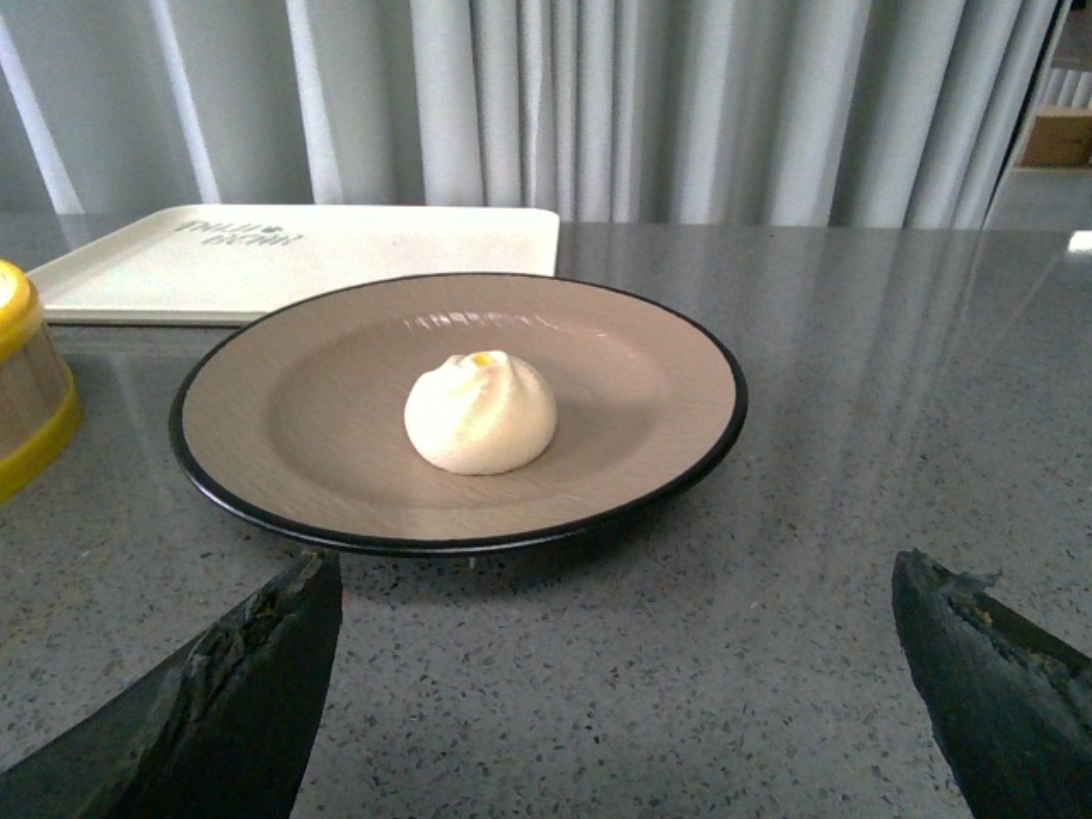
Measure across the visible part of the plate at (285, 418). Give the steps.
Physical size ≈ 21.0 cm
Edge pixels: (170, 423), (747, 403)
Size in pixels = √((747 - 170)² + (423 - 403)²) = 577 px
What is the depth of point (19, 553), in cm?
25.6
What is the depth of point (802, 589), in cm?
23.9
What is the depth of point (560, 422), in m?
0.308
